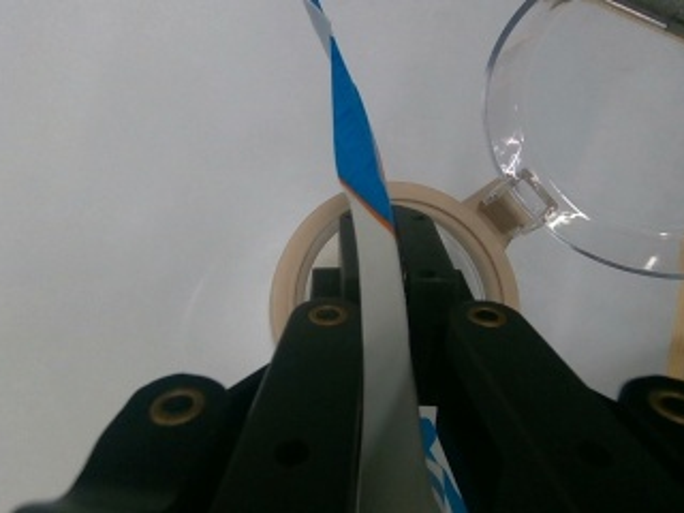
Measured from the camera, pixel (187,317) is 8.7 inches away.
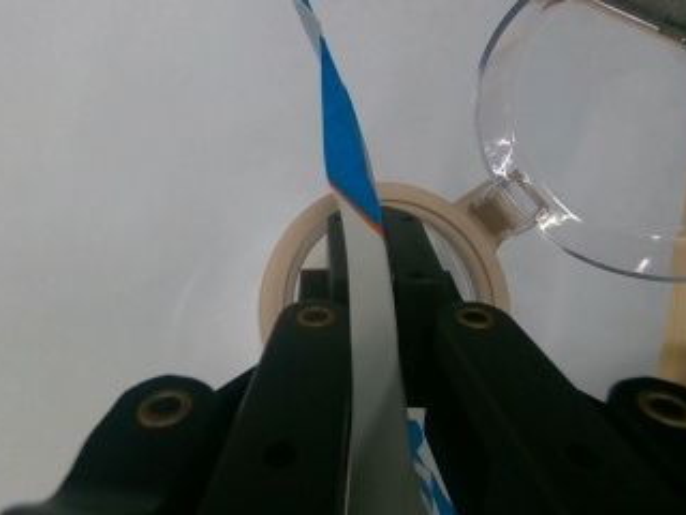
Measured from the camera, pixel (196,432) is 2.3 inches away.
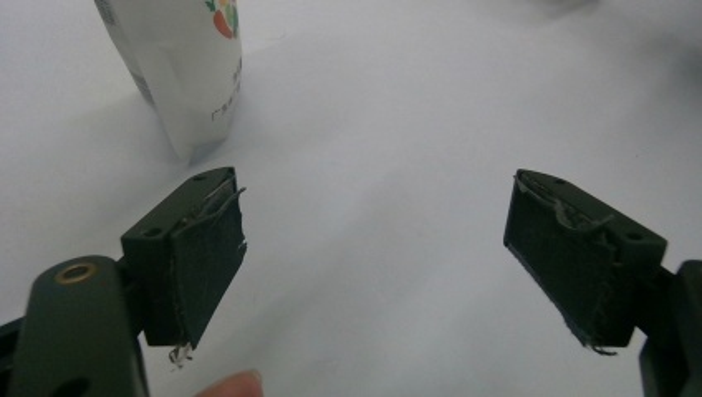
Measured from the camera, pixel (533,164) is 8.4 inches away.
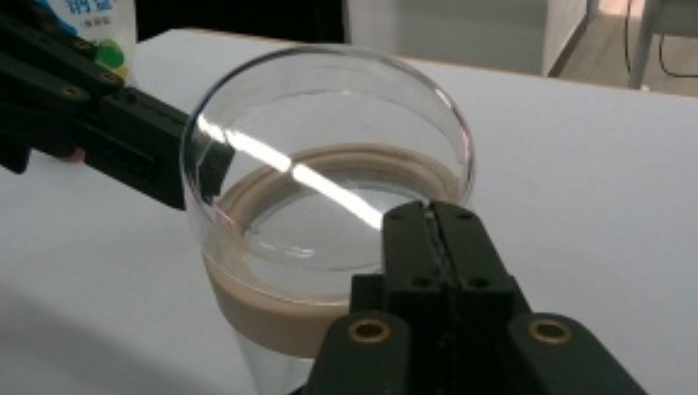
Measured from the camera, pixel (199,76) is 20.0 inches away.
